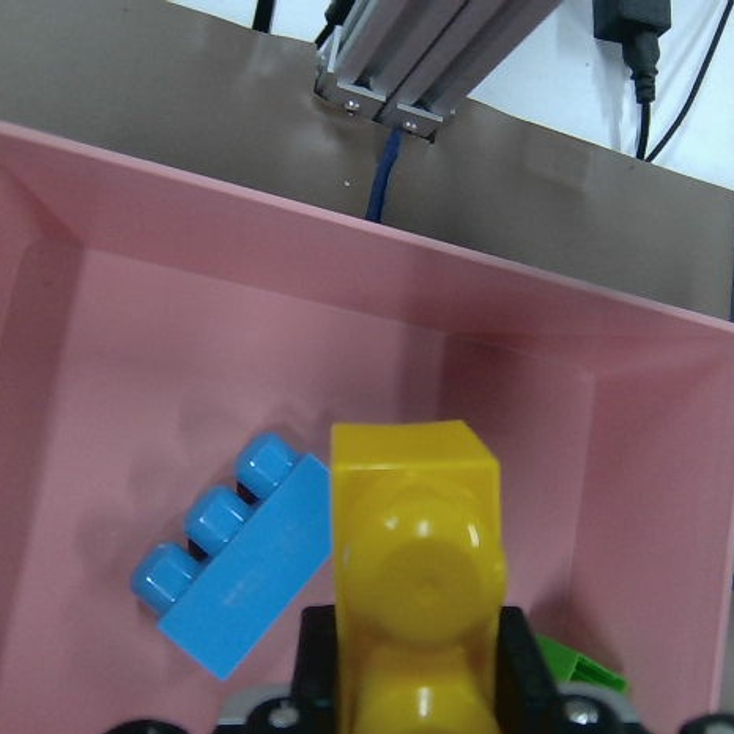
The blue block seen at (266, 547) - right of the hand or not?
No.

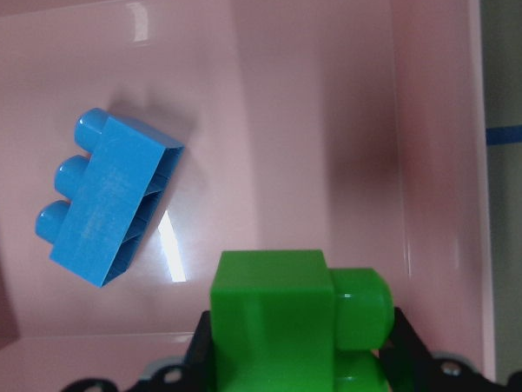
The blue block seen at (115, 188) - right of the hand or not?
No.

